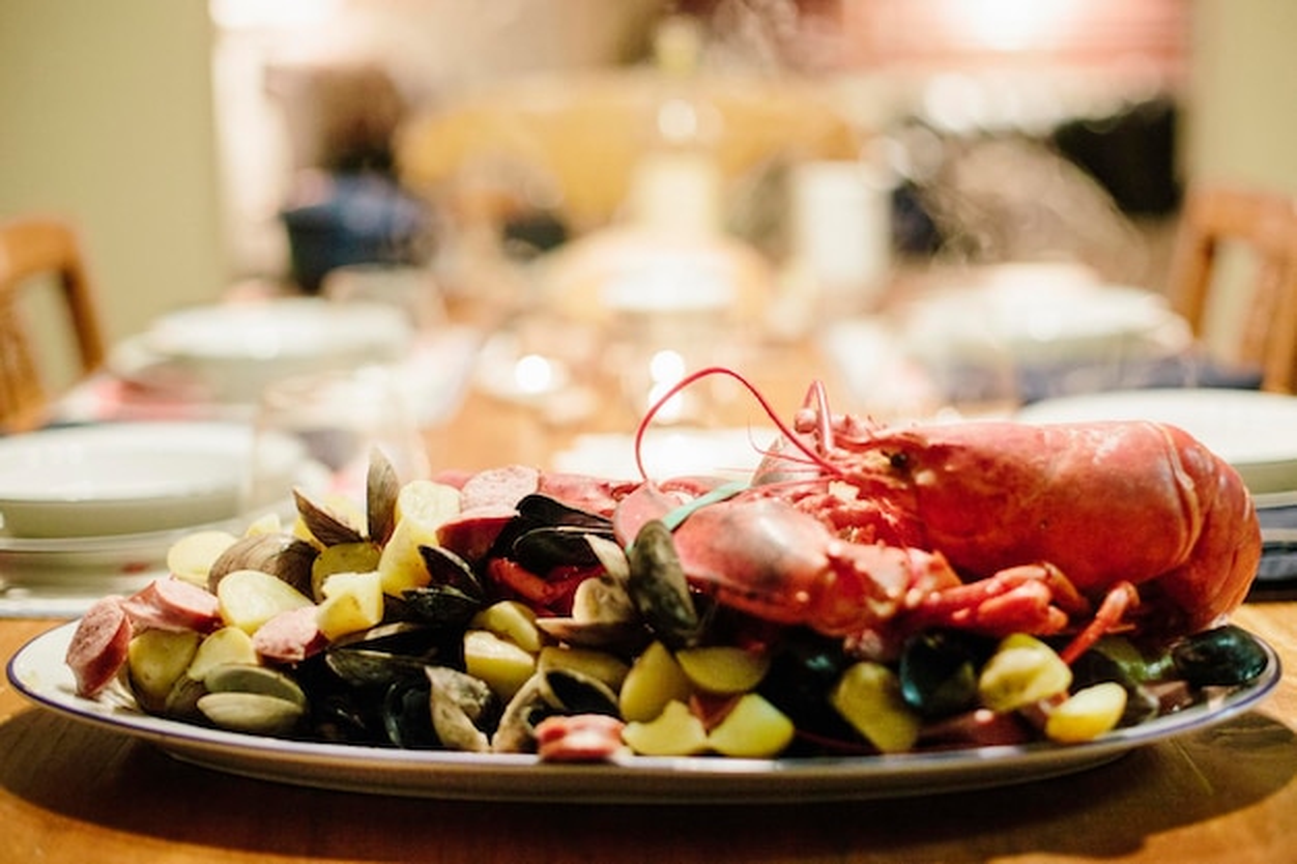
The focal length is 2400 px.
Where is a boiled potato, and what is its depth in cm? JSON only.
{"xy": [415, 533], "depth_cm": 91.8}
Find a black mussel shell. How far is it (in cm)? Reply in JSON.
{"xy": [548, 519], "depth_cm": 92.3}
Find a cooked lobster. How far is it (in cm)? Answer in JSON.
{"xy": [976, 527], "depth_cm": 93.0}
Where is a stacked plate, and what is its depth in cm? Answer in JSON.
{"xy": [262, 344], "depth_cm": 191.4}
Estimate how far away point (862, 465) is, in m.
0.943
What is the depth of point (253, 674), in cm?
88.4
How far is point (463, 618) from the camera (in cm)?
90.6
